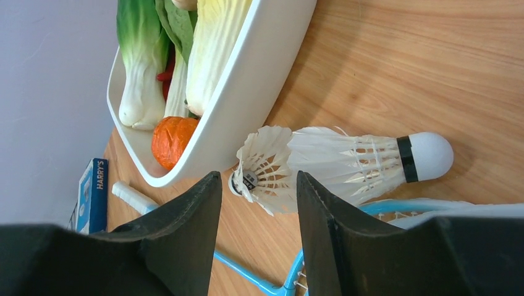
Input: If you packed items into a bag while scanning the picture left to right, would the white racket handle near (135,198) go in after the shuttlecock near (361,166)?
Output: no
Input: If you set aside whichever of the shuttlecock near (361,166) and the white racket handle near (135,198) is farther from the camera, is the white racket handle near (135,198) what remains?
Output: no
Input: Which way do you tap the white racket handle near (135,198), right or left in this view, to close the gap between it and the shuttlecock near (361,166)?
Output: right
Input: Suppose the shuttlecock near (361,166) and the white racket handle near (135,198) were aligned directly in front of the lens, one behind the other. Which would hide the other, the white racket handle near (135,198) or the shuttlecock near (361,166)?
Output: the shuttlecock
